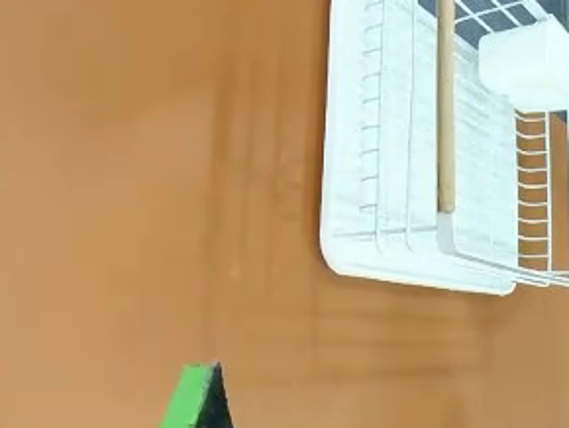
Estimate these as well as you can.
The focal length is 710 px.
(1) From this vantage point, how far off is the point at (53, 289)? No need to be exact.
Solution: I'd say 43 centimetres.
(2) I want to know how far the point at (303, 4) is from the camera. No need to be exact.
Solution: About 64 centimetres from the camera.
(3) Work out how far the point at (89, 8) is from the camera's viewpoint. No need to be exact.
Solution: The camera is 46 centimetres from the point at (89, 8).
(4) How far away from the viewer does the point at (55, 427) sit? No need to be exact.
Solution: The point at (55, 427) sits about 42 centimetres away.
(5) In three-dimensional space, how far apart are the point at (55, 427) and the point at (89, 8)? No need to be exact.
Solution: ~27 centimetres
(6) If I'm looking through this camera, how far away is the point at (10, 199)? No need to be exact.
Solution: Its depth is about 41 centimetres.
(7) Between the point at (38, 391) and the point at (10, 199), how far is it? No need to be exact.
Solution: Roughly 11 centimetres in a straight line.
